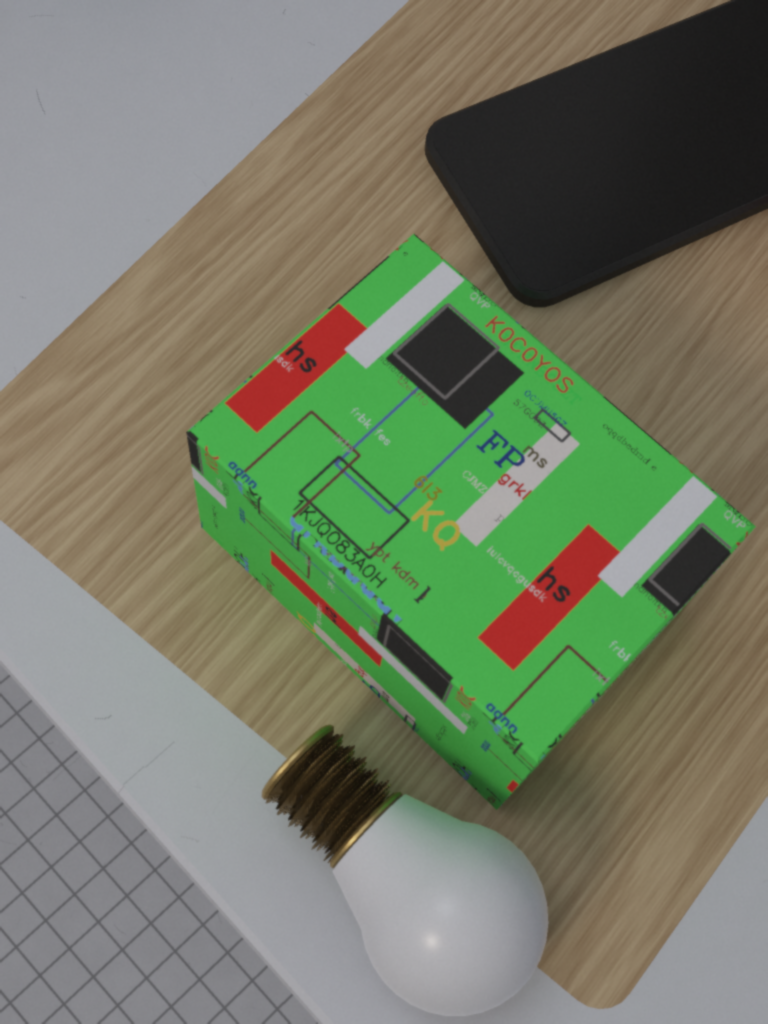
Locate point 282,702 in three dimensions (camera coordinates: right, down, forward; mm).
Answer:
(-27, 52, 380)

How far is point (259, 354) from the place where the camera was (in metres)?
0.417

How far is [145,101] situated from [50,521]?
0.145 meters

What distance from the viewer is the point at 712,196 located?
43.8cm

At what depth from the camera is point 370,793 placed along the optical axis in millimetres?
344

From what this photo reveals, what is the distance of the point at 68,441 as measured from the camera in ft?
1.323

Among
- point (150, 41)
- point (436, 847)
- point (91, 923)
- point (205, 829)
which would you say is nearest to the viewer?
point (436, 847)

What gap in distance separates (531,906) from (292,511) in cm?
10.8

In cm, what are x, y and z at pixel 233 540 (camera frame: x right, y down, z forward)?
(-4.1, 0.8, 37.8)

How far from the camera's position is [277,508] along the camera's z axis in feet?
1.079

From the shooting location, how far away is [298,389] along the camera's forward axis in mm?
340

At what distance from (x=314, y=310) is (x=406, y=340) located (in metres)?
0.083

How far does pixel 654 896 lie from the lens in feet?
1.207

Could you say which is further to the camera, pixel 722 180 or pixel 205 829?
pixel 722 180

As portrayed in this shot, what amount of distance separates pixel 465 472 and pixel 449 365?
1.13 inches

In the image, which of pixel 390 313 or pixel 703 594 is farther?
pixel 703 594

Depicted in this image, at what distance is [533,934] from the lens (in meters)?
0.327

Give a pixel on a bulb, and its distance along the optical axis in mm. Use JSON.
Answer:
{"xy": [417, 882], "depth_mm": 324}
